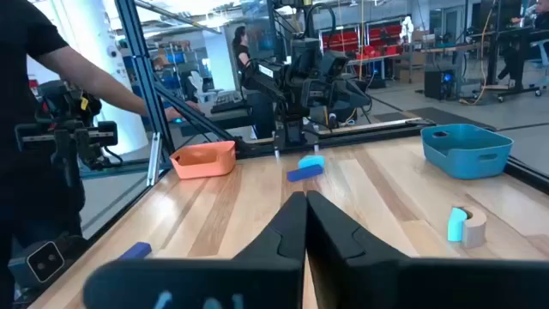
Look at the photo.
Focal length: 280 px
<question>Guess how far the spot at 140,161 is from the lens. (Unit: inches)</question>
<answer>33.1 in.</answer>
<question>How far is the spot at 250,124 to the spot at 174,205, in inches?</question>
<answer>26.6 in.</answer>
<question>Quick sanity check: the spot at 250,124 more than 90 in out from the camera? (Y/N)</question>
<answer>N.</answer>
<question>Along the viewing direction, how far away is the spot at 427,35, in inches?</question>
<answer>164.1 in.</answer>
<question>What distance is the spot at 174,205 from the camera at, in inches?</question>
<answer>22.3 in.</answer>
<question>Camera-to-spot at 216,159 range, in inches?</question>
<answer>26.7 in.</answer>
